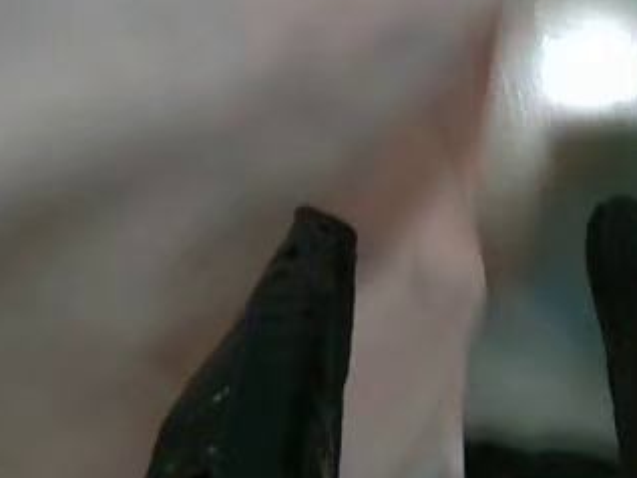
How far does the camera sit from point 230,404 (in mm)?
73

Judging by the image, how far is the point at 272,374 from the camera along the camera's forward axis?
76mm

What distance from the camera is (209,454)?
70 millimetres

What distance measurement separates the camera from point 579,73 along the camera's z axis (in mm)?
675

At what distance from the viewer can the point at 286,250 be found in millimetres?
95

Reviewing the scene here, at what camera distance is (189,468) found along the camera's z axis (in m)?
0.07
